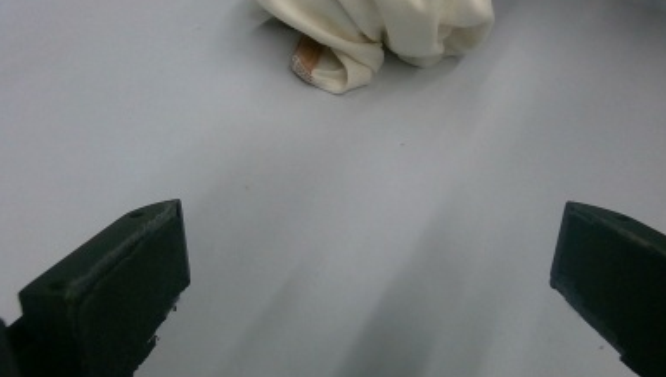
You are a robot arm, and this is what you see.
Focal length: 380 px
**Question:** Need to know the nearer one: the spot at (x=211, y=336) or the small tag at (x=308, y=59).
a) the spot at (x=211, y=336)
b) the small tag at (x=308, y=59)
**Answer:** a

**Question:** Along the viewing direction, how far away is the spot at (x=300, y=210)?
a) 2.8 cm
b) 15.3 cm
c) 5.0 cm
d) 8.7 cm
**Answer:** b

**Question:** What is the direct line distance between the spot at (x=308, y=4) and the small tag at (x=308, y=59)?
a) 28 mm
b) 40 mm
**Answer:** a

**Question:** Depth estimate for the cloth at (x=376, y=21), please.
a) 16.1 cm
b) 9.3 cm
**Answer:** a

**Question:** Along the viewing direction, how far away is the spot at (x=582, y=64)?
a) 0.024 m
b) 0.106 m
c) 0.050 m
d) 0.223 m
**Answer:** d

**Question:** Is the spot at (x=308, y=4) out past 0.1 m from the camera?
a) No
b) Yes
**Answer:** b

